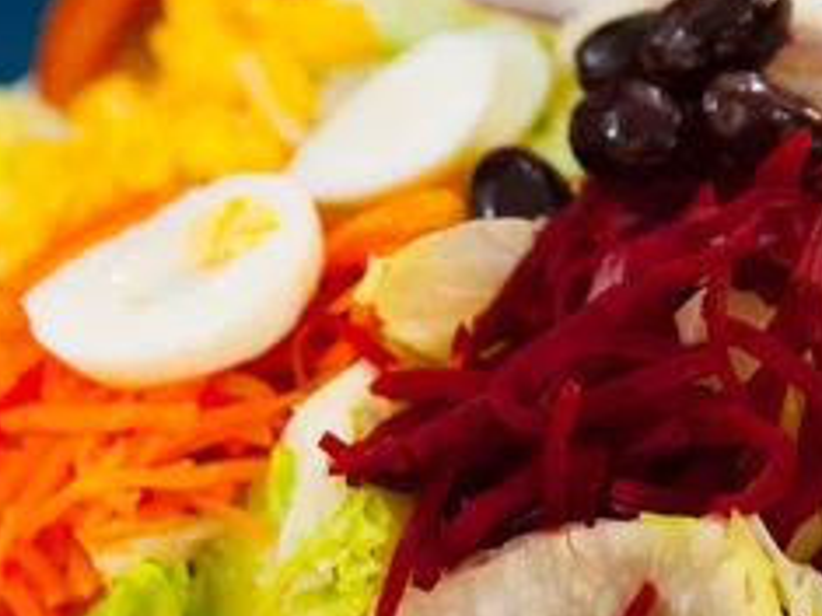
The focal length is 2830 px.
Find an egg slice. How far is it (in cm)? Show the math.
Pixel: (187, 285)
Endpoints: (43, 344), (320, 225)
Apparent size = √((320 − 43)² + (344 − 225)²) = 301 px
True size ≈ 4.5 cm
Distance from the camera = focal length × true size / apparent size = 2830 × 4.5 / 301 = 42.3 cm
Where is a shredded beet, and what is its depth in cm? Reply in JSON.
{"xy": [613, 449], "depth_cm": 37.8}
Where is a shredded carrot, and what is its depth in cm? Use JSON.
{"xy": [78, 467], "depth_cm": 41.4}
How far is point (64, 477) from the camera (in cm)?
41.6
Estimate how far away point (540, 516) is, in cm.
38.0
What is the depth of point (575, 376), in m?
0.381
